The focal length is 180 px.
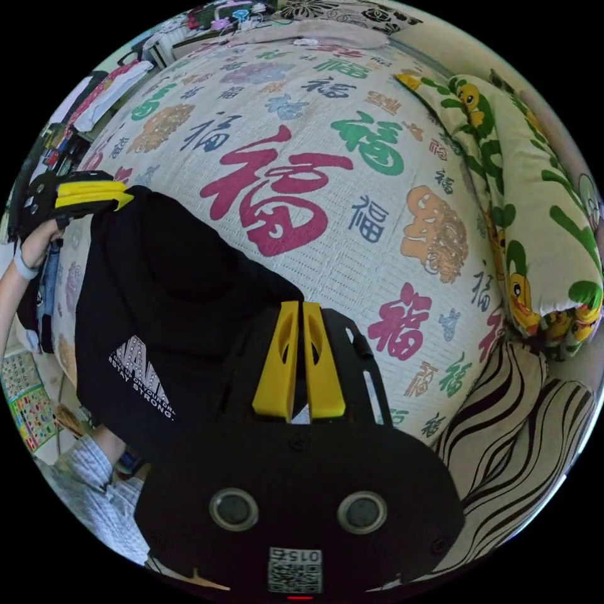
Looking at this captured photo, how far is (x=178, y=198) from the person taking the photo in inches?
7.39

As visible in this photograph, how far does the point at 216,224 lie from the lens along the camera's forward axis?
0.20 m

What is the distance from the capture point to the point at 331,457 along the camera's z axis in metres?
0.04

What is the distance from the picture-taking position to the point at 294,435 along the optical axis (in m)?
0.05
